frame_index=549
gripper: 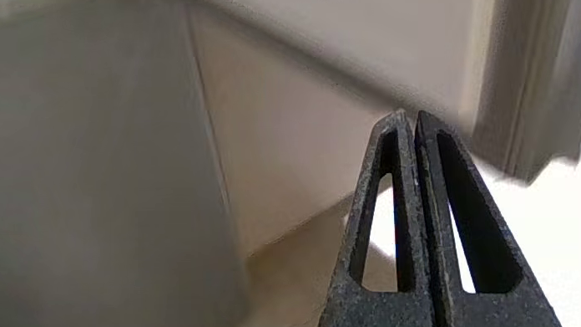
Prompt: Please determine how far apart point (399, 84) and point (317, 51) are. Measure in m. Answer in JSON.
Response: {"value_m": 0.083}

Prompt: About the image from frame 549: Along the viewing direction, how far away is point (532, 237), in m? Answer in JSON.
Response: {"value_m": 1.196}

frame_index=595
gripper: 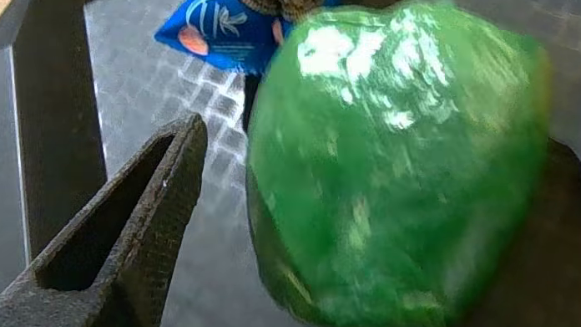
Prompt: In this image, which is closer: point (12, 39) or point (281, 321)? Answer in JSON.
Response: {"value": "point (281, 321)"}

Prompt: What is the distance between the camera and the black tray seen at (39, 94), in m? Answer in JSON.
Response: {"value_m": 0.234}

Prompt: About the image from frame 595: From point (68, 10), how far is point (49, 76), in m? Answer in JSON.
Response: {"value_m": 0.043}

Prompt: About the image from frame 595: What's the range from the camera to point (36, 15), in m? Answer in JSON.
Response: {"value_m": 0.255}

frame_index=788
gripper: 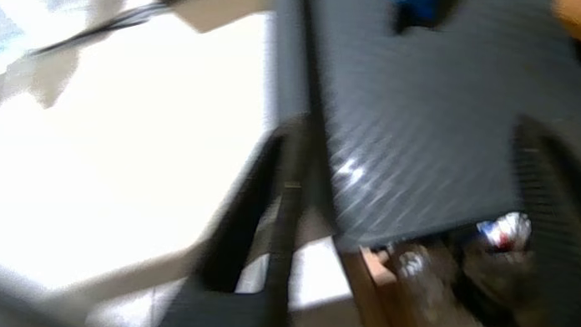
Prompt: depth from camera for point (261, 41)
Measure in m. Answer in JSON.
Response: {"value_m": 0.511}

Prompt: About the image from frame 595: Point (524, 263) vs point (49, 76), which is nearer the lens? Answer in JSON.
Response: {"value": "point (524, 263)"}

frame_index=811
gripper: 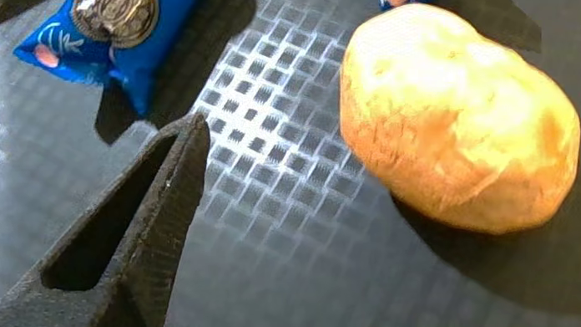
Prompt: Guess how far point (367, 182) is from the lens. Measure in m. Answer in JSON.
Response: {"value_m": 0.217}

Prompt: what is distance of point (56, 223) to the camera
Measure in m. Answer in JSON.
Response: {"value_m": 0.263}

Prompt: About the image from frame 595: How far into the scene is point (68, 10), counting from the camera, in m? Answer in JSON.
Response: {"value_m": 0.266}

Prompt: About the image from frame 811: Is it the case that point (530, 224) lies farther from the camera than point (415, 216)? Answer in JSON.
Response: {"value": false}

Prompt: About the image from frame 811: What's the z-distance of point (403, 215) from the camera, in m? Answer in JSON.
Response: {"value_m": 0.208}

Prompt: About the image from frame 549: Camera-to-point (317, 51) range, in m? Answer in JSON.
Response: {"value_m": 0.445}

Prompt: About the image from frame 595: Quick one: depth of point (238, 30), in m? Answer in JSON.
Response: {"value_m": 0.185}

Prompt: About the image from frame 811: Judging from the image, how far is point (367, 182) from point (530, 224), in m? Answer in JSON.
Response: {"value_m": 0.074}

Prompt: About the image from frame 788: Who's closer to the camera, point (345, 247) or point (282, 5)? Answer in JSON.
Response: {"value": "point (345, 247)"}

